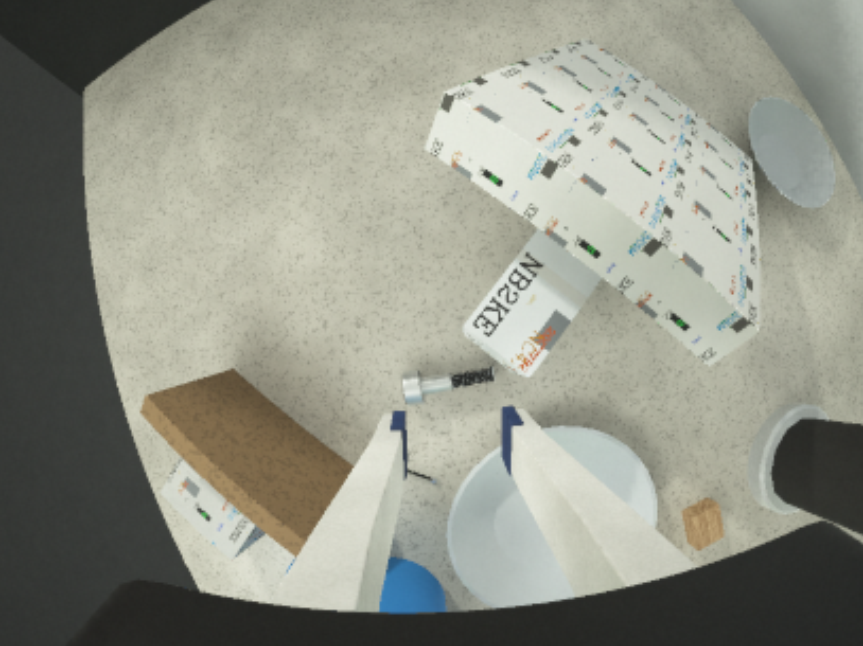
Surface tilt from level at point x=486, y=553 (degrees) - 33°
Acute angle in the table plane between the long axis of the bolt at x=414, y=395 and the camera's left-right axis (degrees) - 10°
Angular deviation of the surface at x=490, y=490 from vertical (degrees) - 56°
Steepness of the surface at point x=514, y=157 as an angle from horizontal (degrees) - 57°
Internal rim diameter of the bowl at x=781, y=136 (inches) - 4 inches
